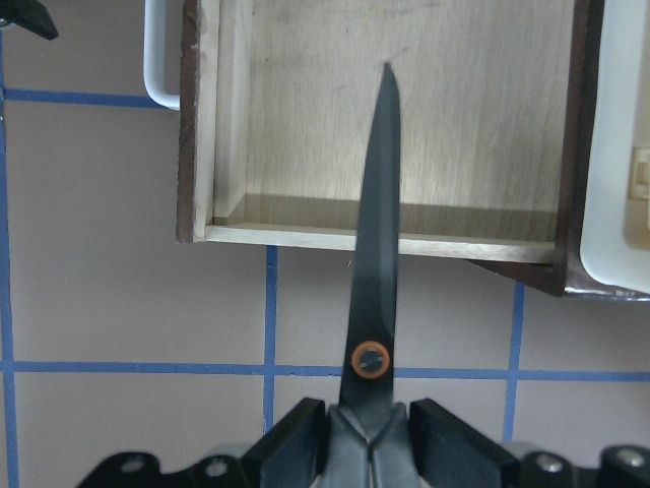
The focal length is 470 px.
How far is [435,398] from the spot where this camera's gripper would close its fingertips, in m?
0.331

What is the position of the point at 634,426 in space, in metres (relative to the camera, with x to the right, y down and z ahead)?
(0.315, 0.189, 0.482)

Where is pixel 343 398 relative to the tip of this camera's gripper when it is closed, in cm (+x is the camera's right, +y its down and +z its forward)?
(-0.8, -1.2, -2.0)

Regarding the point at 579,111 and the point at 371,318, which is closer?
the point at 371,318

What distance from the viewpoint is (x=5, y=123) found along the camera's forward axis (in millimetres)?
406

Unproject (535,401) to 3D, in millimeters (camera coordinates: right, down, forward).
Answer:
(207, 158, 471)

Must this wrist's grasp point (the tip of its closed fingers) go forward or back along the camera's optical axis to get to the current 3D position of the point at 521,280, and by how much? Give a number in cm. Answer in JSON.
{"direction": "forward", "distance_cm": 12.4}

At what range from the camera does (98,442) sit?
445 mm

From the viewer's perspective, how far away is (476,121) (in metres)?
0.311

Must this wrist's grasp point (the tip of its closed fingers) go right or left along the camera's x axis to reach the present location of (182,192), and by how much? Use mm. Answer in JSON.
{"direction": "left", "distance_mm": 95}

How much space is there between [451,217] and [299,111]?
0.414 feet

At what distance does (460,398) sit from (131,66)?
1.423 feet

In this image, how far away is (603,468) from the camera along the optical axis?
0.098m

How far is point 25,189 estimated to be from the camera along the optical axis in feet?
1.355

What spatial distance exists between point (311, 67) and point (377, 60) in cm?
4.4

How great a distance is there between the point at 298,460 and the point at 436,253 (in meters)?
0.179

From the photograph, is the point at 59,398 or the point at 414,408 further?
the point at 59,398

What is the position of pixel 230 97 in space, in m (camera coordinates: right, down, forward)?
(-0.061, -0.090, 0.290)

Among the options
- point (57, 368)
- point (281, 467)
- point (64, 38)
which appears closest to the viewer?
point (281, 467)

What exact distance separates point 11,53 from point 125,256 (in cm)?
19.7

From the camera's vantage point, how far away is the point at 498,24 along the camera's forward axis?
302mm

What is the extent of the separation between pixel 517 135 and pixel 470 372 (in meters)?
0.250

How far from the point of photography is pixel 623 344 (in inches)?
18.51

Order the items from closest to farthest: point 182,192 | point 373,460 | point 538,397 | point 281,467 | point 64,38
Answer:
point 281,467, point 373,460, point 182,192, point 64,38, point 538,397

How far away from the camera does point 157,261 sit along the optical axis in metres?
0.429

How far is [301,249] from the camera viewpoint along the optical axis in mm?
436

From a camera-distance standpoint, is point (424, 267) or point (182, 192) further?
point (424, 267)
